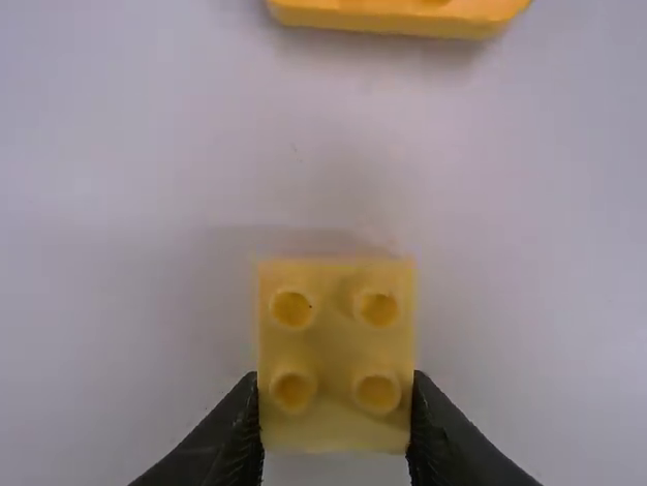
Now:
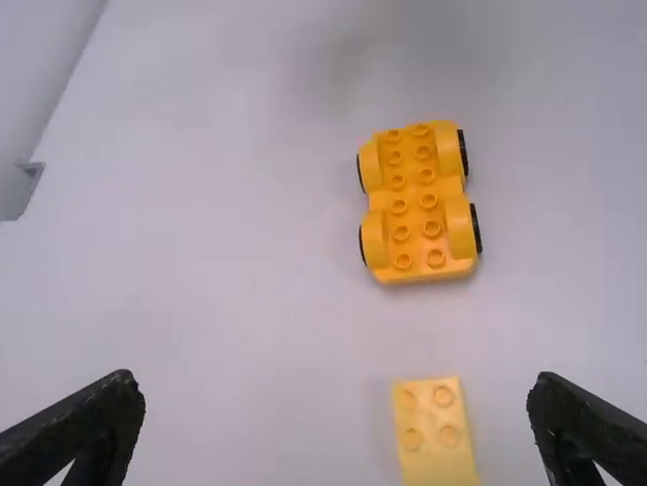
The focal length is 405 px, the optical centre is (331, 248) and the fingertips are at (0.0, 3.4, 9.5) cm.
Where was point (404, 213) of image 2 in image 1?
out of view
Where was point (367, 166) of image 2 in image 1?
out of view
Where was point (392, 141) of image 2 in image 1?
out of view
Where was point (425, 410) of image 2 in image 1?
[330, 331]
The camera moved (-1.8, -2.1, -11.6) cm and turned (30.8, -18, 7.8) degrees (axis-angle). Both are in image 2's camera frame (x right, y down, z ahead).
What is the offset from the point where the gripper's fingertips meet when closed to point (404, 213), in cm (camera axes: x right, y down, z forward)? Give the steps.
Match in image 1: out of view, so can't triangulate
Estimated depth ≈ 21.7 cm
Right of the camera = (x - centre x) × depth / focal length = (404 - 331) × 21.7 / 405 = 3.9 cm
Down from the camera = (y - centre y) × depth / focal length = (213 - 248) × 21.7 / 405 = -1.9 cm
From the fingertips = (right, down, depth) - fingertips = (3.9, -1.9, 21.7) - (0.0, 3.4, 9.5) = (3.9, -5.3, 12.2) cm
If I closed now, would that point be between the fingertips? no
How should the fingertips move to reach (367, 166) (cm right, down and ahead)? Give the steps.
Match in image 1: out of view, so can't triangulate
Estimated depth ≈ 22.8 cm
Right of the camera = (x - centre x) × depth / focal length = (367 - 331) × 22.8 / 405 = 2.0 cm
Down from the camera = (y - centre y) × depth / focal length = (166 - 248) × 22.8 / 405 = -4.6 cm
From the fingertips = (right, down, depth) - fingertips = (2.0, -4.6, 22.8) - (0.0, 3.4, 9.5) = (2.0, -8.0, 13.3) cm
If I closed now, would that point be between the fingertips? no
